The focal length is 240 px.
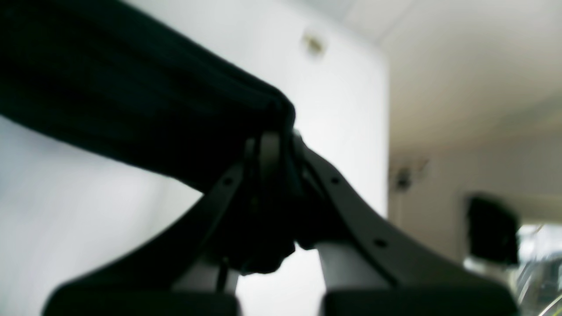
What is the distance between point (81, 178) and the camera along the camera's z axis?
0.307 meters

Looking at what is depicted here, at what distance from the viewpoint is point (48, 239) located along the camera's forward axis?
0.923ft

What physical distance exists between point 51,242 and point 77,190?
0.213 ft

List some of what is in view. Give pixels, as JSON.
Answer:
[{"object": "t-shirt", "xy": [109, 100]}]

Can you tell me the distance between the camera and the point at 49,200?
28.8 cm

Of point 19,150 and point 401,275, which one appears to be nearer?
point 401,275

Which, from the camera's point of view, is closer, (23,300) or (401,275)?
(401,275)

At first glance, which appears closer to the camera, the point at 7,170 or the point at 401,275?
the point at 401,275

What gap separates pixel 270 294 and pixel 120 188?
0.277 metres

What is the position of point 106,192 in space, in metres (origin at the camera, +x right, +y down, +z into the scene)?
(-0.233, 0.045, 0.317)

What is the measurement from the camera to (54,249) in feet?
0.928

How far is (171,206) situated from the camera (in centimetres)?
35.0

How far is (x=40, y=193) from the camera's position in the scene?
0.285 m

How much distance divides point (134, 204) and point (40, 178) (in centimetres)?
10.7

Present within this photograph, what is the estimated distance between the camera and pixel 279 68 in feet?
1.588

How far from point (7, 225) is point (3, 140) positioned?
9.9cm

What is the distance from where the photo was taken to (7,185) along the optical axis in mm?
272

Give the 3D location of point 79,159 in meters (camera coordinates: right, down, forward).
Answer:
(-0.262, 0.002, 0.309)
